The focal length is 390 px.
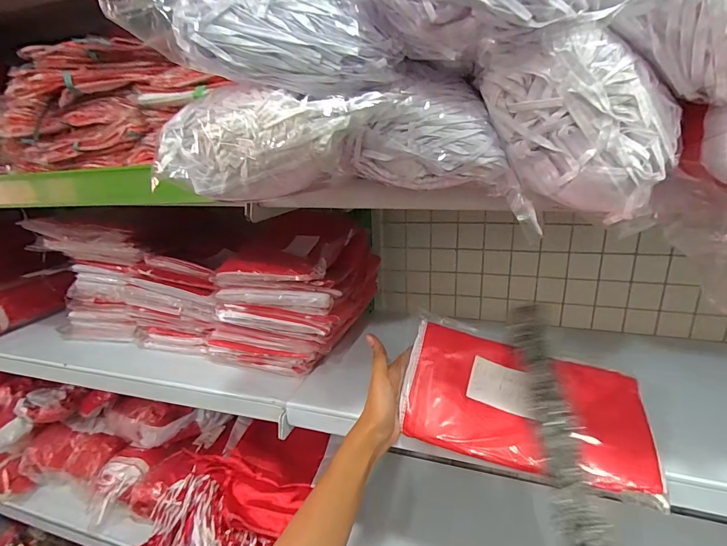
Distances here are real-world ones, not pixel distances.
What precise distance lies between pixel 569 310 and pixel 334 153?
0.630 m

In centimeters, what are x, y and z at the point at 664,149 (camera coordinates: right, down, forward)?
(18.5, -7.6, 24.2)

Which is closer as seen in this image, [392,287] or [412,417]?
[412,417]

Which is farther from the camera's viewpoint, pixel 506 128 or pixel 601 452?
pixel 601 452

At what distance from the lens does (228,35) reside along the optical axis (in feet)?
0.817

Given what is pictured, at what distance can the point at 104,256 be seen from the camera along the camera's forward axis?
2.295 ft

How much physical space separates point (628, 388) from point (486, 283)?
33.8cm

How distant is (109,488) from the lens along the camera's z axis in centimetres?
78.3

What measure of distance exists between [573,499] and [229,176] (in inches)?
16.53

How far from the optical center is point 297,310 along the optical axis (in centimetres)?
56.1

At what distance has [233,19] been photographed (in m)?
0.247

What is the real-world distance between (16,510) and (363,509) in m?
0.755

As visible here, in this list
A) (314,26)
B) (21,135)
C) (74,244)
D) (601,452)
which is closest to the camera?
(314,26)

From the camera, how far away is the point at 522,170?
283 millimetres

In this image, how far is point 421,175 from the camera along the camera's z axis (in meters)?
0.304

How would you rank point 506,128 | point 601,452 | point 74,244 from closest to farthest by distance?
1. point 506,128
2. point 601,452
3. point 74,244

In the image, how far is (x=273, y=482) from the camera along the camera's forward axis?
2.241ft

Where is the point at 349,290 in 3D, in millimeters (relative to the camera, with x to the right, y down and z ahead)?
(-22, 26, 596)

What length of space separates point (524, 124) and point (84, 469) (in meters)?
1.018

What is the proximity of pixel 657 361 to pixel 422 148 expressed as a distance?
541 mm

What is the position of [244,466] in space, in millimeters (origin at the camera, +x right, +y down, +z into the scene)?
(-207, 337, 686)

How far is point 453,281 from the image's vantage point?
2.599ft

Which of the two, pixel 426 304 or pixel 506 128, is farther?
pixel 426 304
